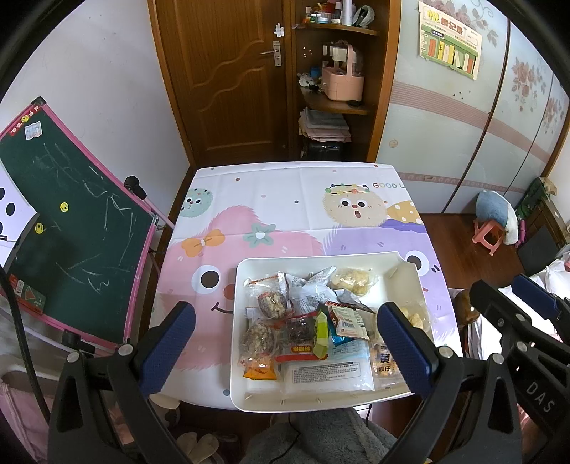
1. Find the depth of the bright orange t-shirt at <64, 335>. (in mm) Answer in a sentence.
No bright orange t-shirt in view, so I can't say.
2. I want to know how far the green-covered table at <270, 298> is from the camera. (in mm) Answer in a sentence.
I don't see the green-covered table anywhere in the frame.
3. At which pixel can you see an orange packet, and how far away, in mm?
<260, 368>, 292mm
4. the depth at the white tray at <390, 273> in mm? Answer in a sentence.
The camera sees the white tray at <390, 273> at a depth of 403mm.
5. So which is further, the surface at <225, 272> or the table at <285, 200>? Answer in a sentence.
As for the surface at <225, 272> and the table at <285, 200>, the farther away is the table at <285, 200>.
6. What's the z-distance of the surface at <177, 114> from the camera in mm? Answer in a sentence.
The surface at <177, 114> lies at roughly 1283mm from the camera.
7. Straight-line distance, the surface at <410, 166> to the surface at <163, 304> in mm? Answer in a sentence.
Taking depth into account, the surface at <410, 166> and the surface at <163, 304> are 1294mm apart.
